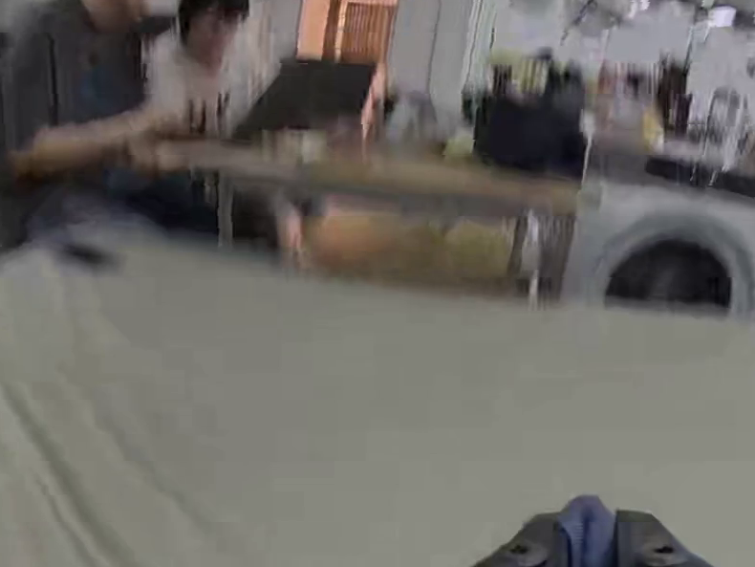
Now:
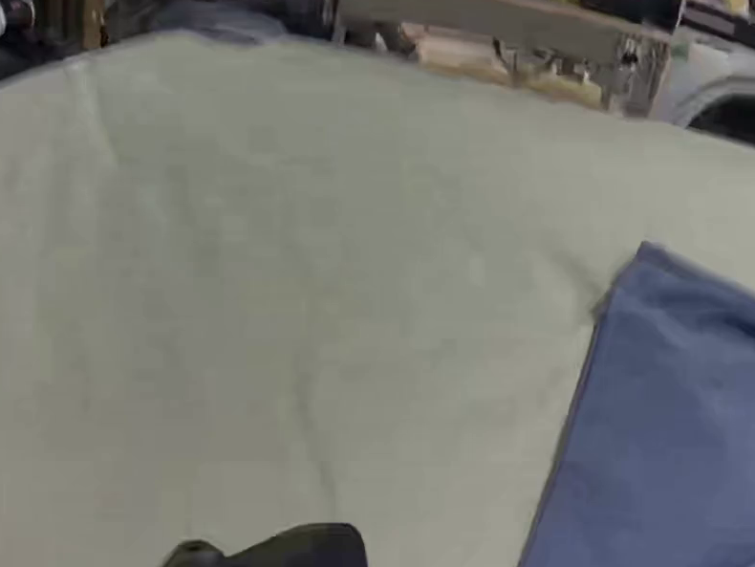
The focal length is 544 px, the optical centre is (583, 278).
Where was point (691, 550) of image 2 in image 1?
out of view
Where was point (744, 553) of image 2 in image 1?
out of view
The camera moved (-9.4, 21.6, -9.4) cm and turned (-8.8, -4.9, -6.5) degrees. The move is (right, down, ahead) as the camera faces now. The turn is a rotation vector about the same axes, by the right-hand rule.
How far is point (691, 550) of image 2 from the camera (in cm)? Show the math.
In image 1: out of view, so can't triangulate
Depth ≈ 22.5 cm
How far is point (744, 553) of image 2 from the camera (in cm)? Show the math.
In image 1: out of view, so can't triangulate
Depth ≈ 22.7 cm
